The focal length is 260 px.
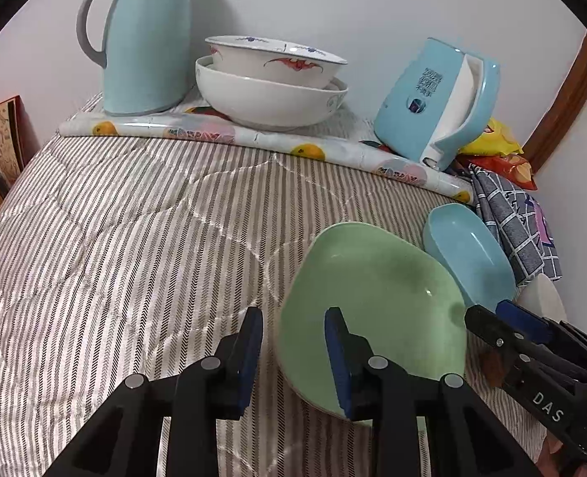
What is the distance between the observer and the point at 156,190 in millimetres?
208

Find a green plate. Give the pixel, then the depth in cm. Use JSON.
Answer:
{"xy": [372, 306], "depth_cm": 17.8}

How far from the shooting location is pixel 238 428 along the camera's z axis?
12.0 cm

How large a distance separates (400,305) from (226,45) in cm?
28.9

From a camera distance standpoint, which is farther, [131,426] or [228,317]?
[228,317]

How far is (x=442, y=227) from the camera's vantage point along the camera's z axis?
10.45 inches

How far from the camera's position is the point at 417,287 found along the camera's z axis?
19.2 cm

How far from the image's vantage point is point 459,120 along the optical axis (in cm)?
25.5

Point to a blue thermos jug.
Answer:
(147, 44)

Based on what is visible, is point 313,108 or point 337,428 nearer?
point 337,428

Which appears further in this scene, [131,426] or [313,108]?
[313,108]

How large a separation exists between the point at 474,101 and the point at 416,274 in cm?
24.4

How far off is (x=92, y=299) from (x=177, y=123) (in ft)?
0.647

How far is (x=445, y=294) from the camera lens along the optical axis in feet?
0.600

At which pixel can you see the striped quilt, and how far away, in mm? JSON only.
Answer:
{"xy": [131, 252], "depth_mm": 168}

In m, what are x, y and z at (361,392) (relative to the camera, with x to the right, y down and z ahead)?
(0.020, 0.045, 0.064)

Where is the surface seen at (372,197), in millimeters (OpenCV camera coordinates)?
(89, -47, 277)

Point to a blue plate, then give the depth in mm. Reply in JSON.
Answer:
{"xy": [468, 256], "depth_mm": 259}

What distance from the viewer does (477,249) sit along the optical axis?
27.0 centimetres

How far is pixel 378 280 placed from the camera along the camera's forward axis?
0.622 feet

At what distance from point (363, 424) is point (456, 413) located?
11.1cm
